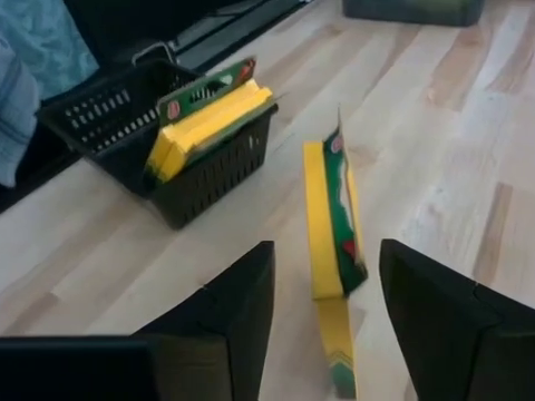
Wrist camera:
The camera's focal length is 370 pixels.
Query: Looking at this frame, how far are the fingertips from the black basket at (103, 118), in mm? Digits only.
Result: 278
